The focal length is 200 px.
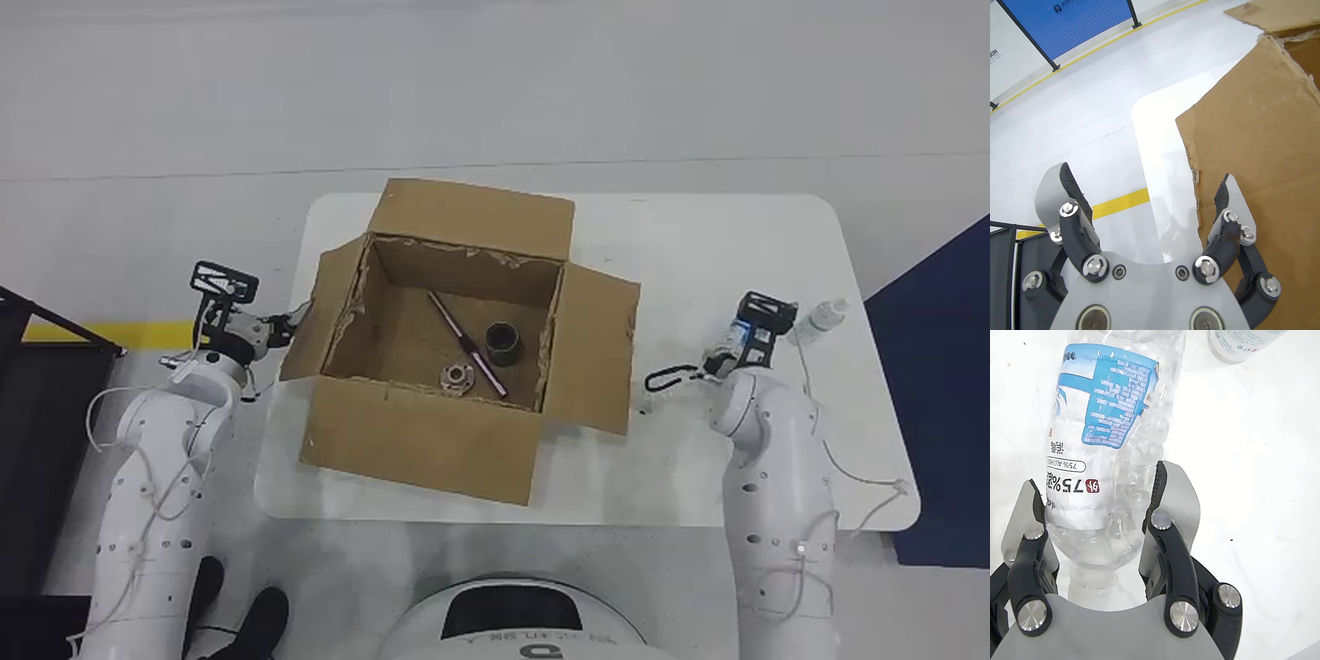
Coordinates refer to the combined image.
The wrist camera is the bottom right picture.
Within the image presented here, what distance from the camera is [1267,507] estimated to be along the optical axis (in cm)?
19.0

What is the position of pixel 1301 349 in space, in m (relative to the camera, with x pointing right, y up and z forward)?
(0.126, 0.123, 0.173)

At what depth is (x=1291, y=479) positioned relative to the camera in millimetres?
190

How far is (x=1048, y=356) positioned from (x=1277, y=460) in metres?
0.204

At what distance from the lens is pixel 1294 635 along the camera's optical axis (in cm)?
22.2

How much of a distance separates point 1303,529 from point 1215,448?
0.114 metres

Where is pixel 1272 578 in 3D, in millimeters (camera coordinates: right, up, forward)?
(105, -76, 203)

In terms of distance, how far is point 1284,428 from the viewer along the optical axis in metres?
0.181

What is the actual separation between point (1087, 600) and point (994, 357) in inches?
8.19

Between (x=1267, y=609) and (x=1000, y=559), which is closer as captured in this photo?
(x=1000, y=559)

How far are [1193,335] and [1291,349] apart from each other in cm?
8.7

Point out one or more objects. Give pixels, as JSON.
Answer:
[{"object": "blue label", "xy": [1110, 407]}]

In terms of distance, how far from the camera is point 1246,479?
18.1 centimetres

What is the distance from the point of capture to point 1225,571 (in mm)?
192

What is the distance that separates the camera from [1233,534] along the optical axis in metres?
0.187

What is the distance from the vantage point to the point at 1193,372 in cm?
15.7
